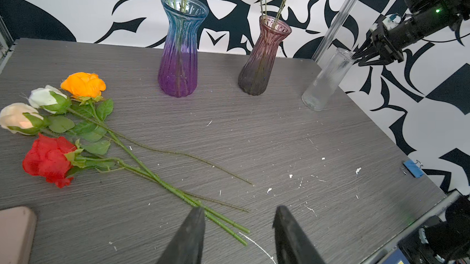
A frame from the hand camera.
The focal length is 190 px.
### Align with the red bloom at (45, 162): left or right?
left

### Align with the big leaf at (60, 123): left or right?
left

### Would the hand remain short of the big leaf at (60, 123) following a 32 centimetres forward move along its axis? (Y/N)
N.

